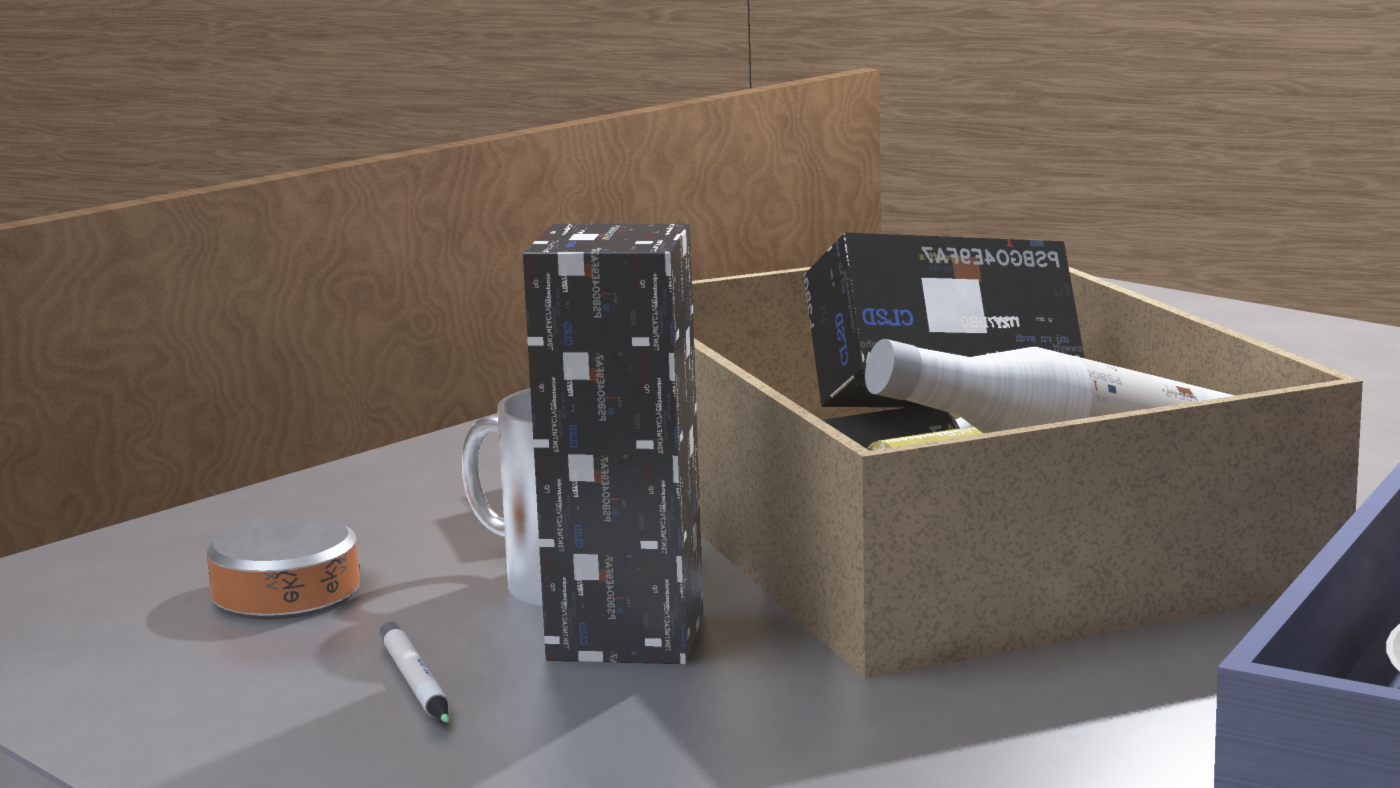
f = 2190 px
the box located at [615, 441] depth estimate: 1.12 metres
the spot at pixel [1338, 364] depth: 1.66 metres
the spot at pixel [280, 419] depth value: 1.68 metres
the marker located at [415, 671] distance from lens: 1.12 metres
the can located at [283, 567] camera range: 1.22 metres
